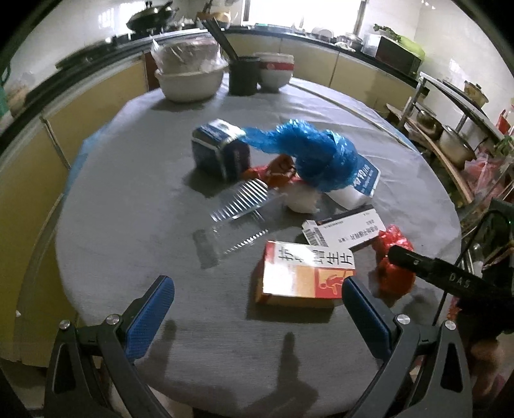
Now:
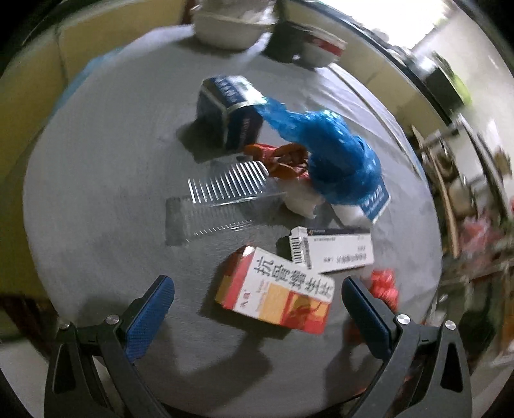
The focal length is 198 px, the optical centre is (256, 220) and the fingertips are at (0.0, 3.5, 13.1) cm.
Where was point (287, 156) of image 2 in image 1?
[277, 167]
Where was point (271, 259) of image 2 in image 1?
[291, 247]
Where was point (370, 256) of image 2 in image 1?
[381, 227]
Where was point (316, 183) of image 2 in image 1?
[307, 180]
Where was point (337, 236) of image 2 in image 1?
[344, 219]
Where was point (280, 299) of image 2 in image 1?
[309, 276]
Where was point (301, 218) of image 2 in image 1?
[308, 215]
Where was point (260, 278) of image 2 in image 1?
[286, 263]
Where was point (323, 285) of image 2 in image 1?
[341, 255]
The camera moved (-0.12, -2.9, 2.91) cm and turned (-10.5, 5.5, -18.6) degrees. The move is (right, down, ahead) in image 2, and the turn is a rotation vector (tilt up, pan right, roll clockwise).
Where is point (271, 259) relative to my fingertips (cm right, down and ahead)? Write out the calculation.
In image 1: (291, 247)
Lens distortion: small
Corrected for the turn = (291, 247) rotated by (10.5, -5.5, 18.6) degrees = (267, 218)
Shift in y = 218 - 259 = -41 px
Pixels from centre = 218 - 220 = -2 px
Depth = (focal length * move down - pixels from centre * move ahead) / shift = (198 * (-2.9) - (-2) * 2.91) / (-41) = (-574.2 - (-5.82)) / (-41) = -568.38 / (-41) = 13.9 cm
Right of the camera = (x - centre x) * depth / focal length = (271 - 256) * 13.9 / 198 = 1.1 cm
Down from the camera = (y - centre y) * depth / focal length = (259 - 220) * 13.9 / 198 = 2.7 cm
Offset = (right, down, depth) - fingertips = (1.1, 2.7, 13.9) - (0.0, 3.5, 13.1) = (1.1, -0.8, 0.8) cm
If I closed now, would that point be between the fingertips? maybe
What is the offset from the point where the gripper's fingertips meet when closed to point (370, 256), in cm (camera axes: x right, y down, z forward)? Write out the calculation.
In image 1: (381, 227)
Lens distortion: too large to triangulate
Depth ≈ 20.9 cm
Right of the camera ≈ 13.8 cm
Down from the camera ≈ 4.4 cm
Offset = (right, down, depth) - fingertips = (13.8, 4.4, 20.9) - (0.0, 3.5, 13.1) = (13.8, 0.9, 7.8) cm
If I closed now, would that point be between the fingertips? no
